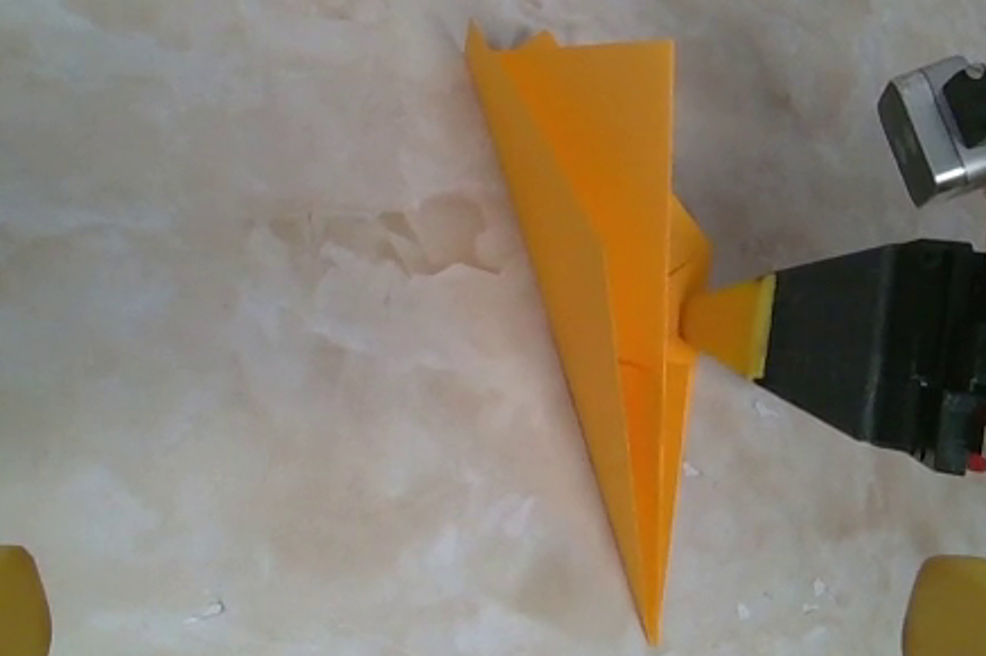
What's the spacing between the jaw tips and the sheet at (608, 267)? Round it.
18 cm
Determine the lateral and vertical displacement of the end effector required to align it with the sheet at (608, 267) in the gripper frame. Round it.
right: 4 cm / down: 4 cm
